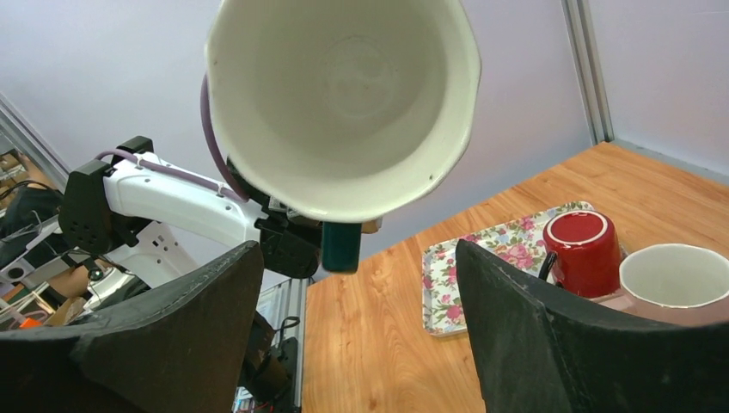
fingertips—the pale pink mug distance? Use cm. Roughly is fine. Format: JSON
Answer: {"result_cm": 38}
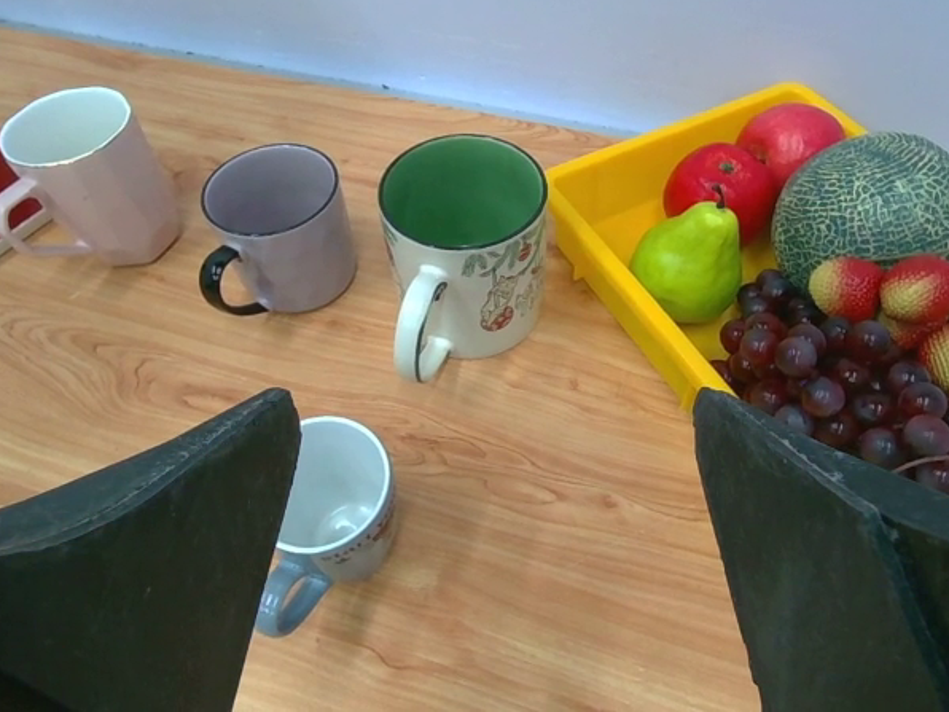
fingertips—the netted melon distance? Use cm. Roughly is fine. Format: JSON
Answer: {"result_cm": 34}
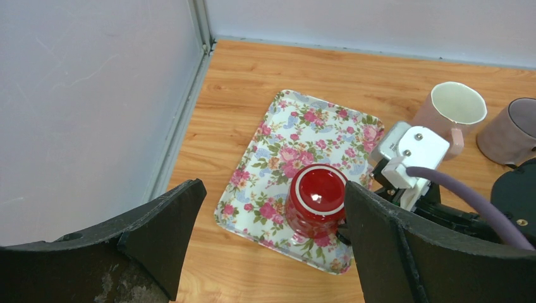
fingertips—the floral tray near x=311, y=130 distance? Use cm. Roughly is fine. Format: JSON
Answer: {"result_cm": 37}
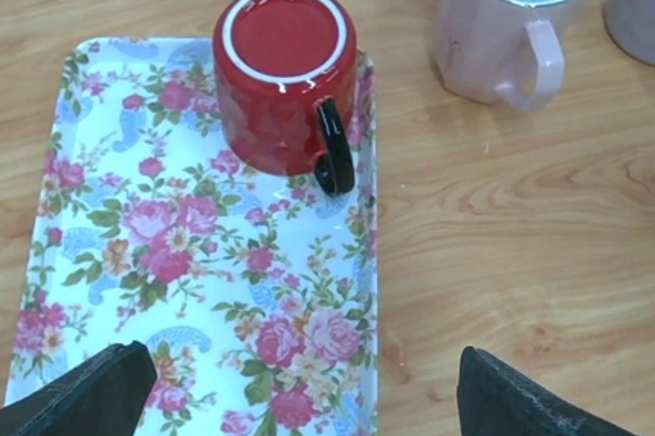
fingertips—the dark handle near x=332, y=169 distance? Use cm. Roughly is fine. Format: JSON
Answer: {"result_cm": 26}
